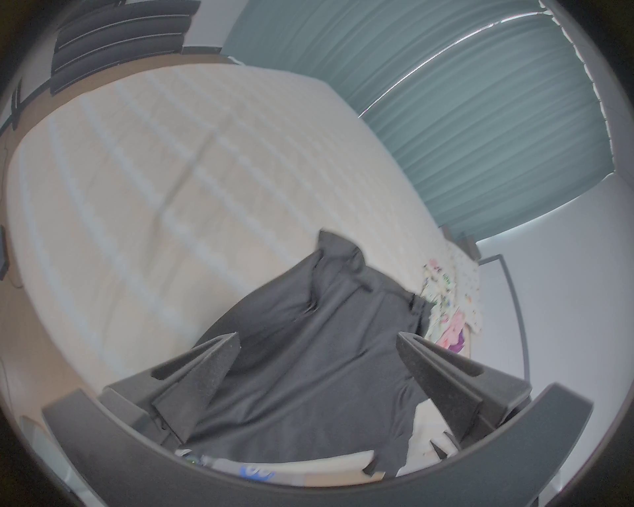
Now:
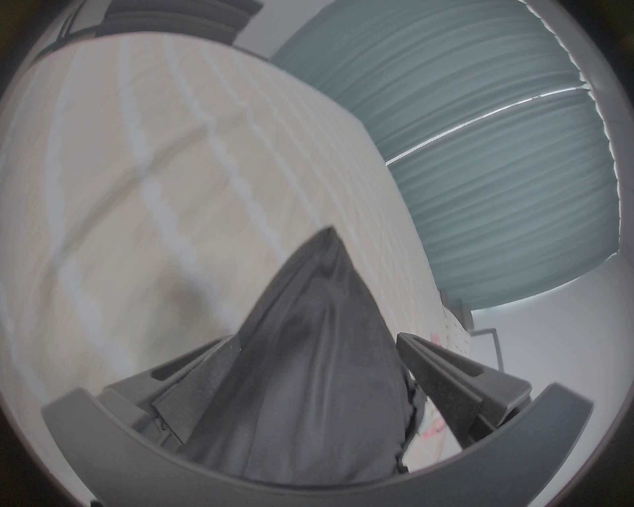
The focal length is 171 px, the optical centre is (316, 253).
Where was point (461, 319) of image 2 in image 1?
[466, 250]
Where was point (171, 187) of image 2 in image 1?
[207, 166]
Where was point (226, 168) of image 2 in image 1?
[231, 150]
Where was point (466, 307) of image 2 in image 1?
[470, 239]
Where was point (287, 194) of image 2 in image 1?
[271, 157]
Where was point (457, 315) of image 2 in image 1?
[461, 247]
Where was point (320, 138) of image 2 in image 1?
[286, 113]
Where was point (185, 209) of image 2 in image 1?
[218, 175]
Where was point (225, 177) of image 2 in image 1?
[232, 155]
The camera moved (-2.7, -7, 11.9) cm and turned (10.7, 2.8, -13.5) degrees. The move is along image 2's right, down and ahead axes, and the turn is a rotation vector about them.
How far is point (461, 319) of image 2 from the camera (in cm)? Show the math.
Match in image 1: (466, 250)
Lens distortion: too large to triangulate
Depth by eye ~ 128.9 cm
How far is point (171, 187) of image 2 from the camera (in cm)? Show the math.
Match in image 1: (207, 166)
Lens distortion: too large to triangulate
Depth by eye ~ 10.3 cm
